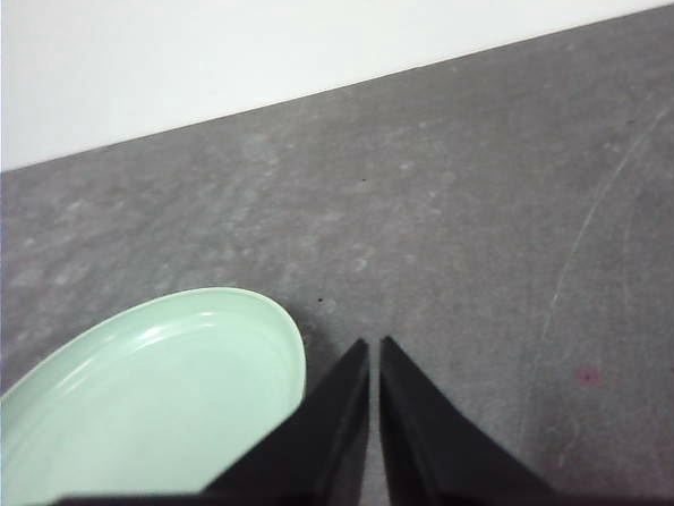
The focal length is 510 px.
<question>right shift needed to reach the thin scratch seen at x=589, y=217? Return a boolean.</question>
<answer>true</answer>
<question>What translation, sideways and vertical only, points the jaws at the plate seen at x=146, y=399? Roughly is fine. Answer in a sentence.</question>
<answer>Lining the jaws up with the plate seen at x=146, y=399 requires a translation of 132 mm to the left and 128 mm down.</answer>
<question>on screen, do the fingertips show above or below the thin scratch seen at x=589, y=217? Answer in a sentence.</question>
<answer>In the image, the fingertips are below the thin scratch seen at x=589, y=217.</answer>
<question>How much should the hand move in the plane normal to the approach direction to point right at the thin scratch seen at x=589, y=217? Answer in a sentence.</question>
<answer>In the gripper frame, pointing the fingers straight at the thin scratch seen at x=589, y=217 calls for a shift of 141 mm to the right and 40 mm down.</answer>
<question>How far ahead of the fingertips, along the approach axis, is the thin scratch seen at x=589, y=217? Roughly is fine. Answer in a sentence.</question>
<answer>The axial distance from the jaws to the thin scratch seen at x=589, y=217 is 210 mm.</answer>
